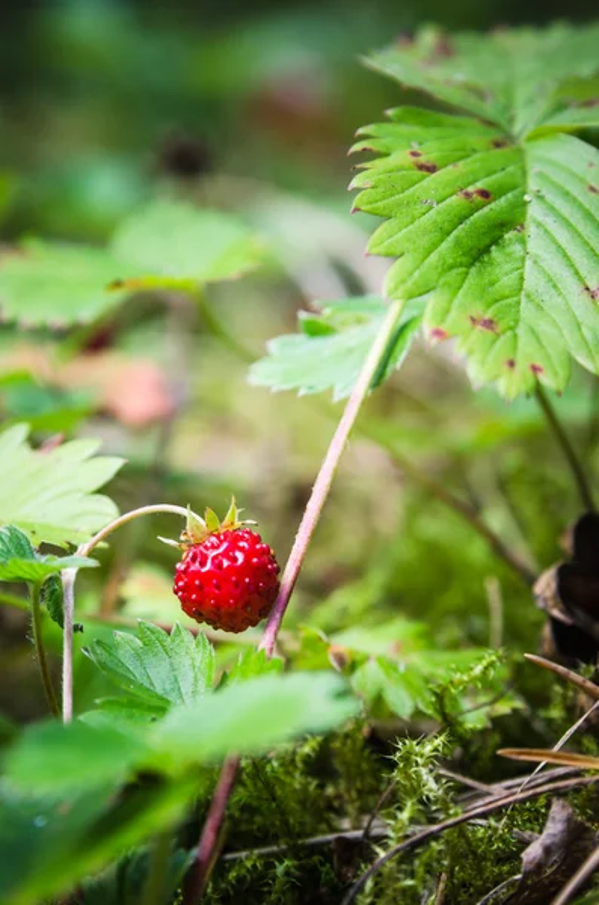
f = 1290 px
Depth of the strawberry calyx at [207, 525] from the viewer in metres? 0.16 metres
Which is closest to the camera between the wild strawberry at [225, 572] and the strawberry leaf at [249, 718]? the strawberry leaf
How much distance separates the camera from the thin hairy stem at [290, 582] in metres? 0.15 metres
